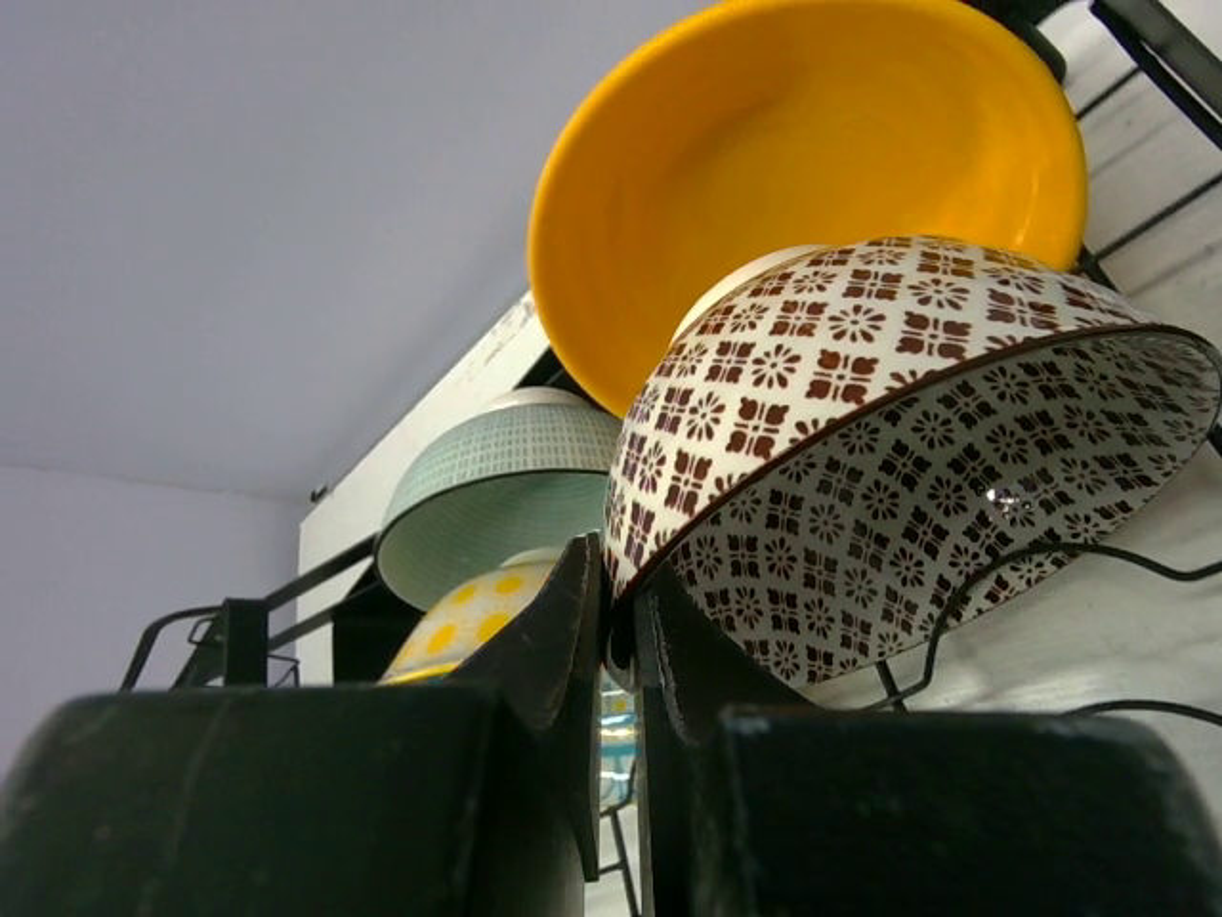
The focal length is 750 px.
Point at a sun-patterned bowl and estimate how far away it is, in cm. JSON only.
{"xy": [867, 438], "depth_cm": 17.0}
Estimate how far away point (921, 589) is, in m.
0.17
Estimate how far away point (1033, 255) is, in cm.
16.6
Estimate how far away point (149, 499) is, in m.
0.67
